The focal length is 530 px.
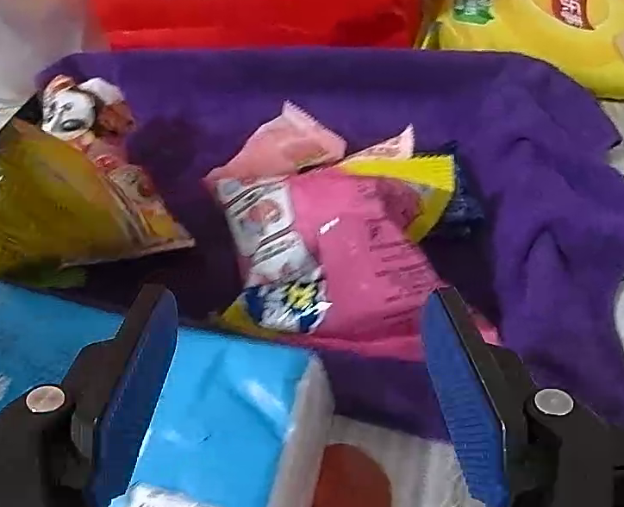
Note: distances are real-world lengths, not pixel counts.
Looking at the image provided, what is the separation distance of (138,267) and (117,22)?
7.80 inches

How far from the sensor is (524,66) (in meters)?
0.27

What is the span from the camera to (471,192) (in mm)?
252

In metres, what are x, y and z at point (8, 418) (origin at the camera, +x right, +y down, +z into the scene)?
(-0.046, 0.028, 0.070)

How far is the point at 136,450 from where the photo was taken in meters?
0.08

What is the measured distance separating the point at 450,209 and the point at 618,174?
3.16 inches

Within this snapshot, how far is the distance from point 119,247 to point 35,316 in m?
0.06

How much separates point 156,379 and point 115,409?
0.02 m

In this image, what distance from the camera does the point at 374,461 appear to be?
188 mm

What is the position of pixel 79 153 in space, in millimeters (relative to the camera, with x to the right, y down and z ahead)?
(-105, -42, 220)

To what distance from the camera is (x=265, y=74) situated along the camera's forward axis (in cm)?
32.4

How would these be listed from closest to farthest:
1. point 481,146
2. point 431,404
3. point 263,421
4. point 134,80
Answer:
point 263,421 < point 431,404 < point 481,146 < point 134,80

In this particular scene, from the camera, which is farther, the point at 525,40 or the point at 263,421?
the point at 525,40

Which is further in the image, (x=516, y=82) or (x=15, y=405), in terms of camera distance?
(x=516, y=82)

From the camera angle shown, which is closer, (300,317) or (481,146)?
(300,317)

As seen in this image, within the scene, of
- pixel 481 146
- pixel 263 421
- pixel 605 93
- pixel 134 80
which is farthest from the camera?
pixel 134 80

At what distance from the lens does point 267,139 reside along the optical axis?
267mm

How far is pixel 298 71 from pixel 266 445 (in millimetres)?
243

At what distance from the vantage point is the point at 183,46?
0.34m

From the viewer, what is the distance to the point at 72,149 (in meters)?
0.22

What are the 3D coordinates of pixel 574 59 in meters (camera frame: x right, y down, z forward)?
(0.166, -0.115, 0.286)

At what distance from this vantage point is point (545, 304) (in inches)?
7.08

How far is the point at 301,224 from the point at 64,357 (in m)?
0.09
